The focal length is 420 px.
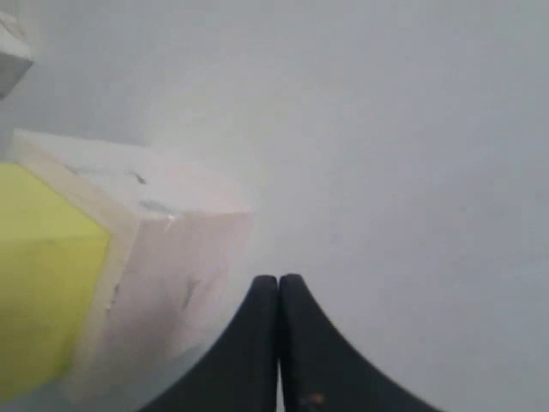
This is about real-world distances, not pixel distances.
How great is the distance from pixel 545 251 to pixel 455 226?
32mm

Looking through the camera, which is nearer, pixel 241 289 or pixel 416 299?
pixel 416 299

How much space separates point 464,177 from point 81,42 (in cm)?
24.0

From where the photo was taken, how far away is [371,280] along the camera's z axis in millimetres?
187

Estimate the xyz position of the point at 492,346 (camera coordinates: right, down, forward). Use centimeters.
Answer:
(8.5, 6.1, 16.5)

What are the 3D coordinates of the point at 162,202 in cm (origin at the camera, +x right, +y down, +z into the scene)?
(-4.5, 0.6, 17.1)

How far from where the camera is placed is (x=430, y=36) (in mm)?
174

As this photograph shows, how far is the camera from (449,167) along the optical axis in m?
0.171

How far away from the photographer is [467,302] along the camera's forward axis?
16.9 cm

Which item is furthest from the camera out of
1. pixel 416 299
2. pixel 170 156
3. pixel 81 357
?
pixel 170 156

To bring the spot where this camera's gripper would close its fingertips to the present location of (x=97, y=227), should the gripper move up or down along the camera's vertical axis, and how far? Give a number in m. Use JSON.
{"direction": "up", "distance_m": 0.020}

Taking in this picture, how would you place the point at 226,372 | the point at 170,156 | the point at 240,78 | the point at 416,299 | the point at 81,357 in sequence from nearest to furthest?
the point at 226,372 < the point at 81,357 < the point at 416,299 < the point at 240,78 < the point at 170,156

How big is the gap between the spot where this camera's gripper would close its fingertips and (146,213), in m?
0.064

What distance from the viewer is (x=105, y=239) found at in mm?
151

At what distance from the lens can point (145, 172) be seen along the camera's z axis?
0.199 meters

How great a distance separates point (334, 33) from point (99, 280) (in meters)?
0.143

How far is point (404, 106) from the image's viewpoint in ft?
0.588

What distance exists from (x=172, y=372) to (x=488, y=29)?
0.751ft

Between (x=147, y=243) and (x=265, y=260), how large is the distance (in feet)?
0.241

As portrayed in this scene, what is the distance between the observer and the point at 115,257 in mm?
151

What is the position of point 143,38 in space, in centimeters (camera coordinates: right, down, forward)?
(-7.5, -8.8, 24.8)

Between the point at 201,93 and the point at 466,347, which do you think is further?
the point at 201,93

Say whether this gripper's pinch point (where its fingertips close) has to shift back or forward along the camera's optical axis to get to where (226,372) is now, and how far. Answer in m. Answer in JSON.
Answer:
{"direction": "back", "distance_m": 0.049}

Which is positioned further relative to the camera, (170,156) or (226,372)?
(170,156)

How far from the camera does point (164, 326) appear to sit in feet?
0.620

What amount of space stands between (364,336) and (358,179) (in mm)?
69

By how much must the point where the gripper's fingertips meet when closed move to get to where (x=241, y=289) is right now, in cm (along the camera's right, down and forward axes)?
(-1.8, 1.8, 9.8)
